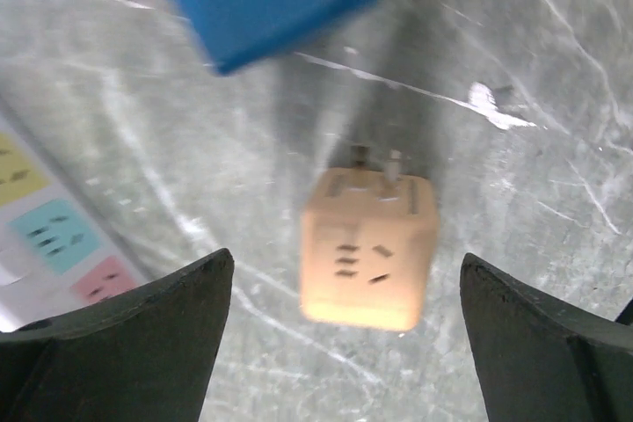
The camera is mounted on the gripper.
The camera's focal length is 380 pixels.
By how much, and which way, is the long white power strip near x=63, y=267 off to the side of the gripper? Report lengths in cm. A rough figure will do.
left: 15 cm
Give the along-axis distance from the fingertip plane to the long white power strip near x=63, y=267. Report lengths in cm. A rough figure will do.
2 cm
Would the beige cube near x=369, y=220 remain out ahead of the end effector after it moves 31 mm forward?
no
